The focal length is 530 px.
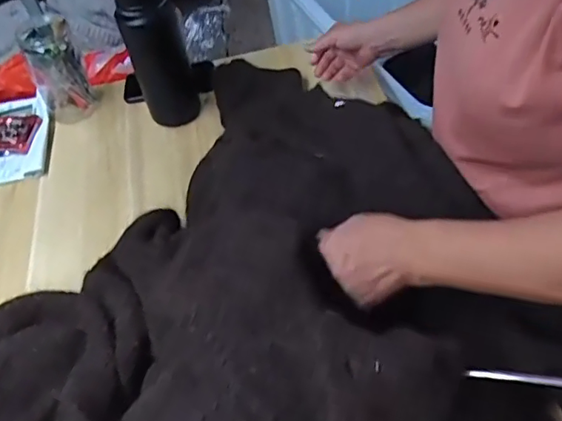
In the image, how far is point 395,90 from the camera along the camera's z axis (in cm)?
92.5

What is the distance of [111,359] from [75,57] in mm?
525

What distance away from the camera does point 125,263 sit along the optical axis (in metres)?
0.605

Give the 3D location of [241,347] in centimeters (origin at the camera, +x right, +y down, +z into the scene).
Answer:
(-3.0, 10.1, 39.2)

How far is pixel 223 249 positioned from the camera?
0.441 m

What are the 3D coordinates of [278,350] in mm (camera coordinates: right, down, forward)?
(-2, 101, 385)

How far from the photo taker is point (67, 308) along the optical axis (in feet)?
1.958

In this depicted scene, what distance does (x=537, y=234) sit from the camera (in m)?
0.404

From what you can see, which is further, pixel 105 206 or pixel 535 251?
pixel 105 206

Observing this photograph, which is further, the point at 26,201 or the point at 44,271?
the point at 26,201

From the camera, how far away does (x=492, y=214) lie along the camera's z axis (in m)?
0.529

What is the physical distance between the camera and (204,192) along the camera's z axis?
0.663m

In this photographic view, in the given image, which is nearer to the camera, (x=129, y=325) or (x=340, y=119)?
(x=129, y=325)

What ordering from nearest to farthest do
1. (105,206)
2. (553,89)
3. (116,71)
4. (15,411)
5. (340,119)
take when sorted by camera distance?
(553,89)
(15,411)
(340,119)
(105,206)
(116,71)

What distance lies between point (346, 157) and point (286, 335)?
268mm

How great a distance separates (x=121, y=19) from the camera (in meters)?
0.703

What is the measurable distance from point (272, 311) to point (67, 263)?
39.5cm

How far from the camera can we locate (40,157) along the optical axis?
0.800 metres

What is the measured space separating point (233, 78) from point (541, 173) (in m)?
0.506

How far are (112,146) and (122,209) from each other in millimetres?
141

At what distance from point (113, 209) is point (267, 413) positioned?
464 mm

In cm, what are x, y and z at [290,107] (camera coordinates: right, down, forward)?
(1.3, -13.5, 69.9)

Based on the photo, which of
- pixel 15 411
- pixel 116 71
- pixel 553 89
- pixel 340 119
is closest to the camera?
pixel 553 89
